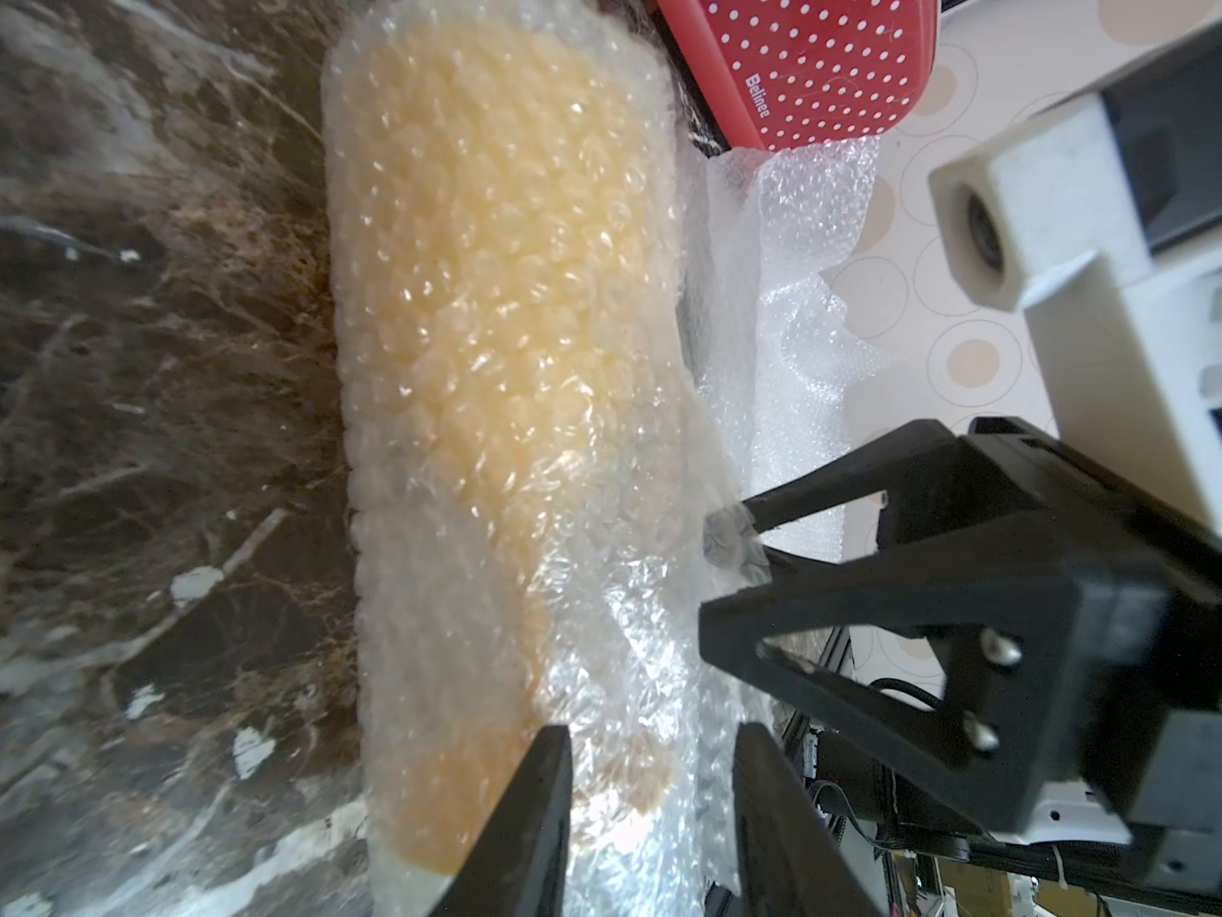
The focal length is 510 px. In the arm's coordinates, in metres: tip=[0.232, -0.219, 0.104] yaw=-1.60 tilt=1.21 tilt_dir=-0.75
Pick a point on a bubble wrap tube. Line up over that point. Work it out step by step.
Bubble wrap tube: pixel (537, 456)
Going straight down, the gripper lands at: (506, 730)
Gap right in the picture ≈ -0.011 m (as if seen from straight overhead; perspective puts the point's pixel right of the landing spot)
Gap up in the picture ≈ 0.055 m
Picture right, in the arm's axes = (cos(yaw), sin(yaw)) = (cos(-1.60), sin(-1.60)) = (-0.029, -1.000)
Picture up, in the arm's axes = (-sin(yaw), cos(yaw)) = (1.000, -0.029)
Move = gap right × picture right + gap up × picture up = -0.011 × (-0.029, -1.000) + 0.055 × (1.000, -0.029) = (0.055, 0.009) m
Goal = tip + move = (0.232, -0.219) + (0.055, 0.009) = (0.287, -0.210) m
Length of the move = √(0.055² + 0.009²) = 0.056 m
Lined up to begin with (within 0.02 m)? 0.056 ≥ 0.02, so no
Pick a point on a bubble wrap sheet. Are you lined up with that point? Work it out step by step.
Bubble wrap sheet: pixel (776, 208)
Going straight down, the gripper lands at: (506, 730)
Gap right in the picture ≈ 0.175 m
Gap up in the picture ≈ 0.255 m
Picture right, in the arm's axes = (cos(yaw), sin(yaw)) = (cos(-1.60), sin(-1.60)) = (-0.029, -1.000)
Picture up, in the arm's axes = (-sin(yaw), cos(yaw)) = (1.000, -0.029)
Move = gap right × picture right + gap up × picture up = 0.175 × (-0.029, -1.000) + 0.255 × (1.000, -0.029) = (0.250, -0.182) m
Goal = tip + move = (0.232, -0.219) + (0.250, -0.182) = (0.482, -0.401) m
Length of the move = √(0.250² + (-0.182)²) = 0.309 m
Lined up (within 0.02 m)? 0.309 ≥ 0.02, so no
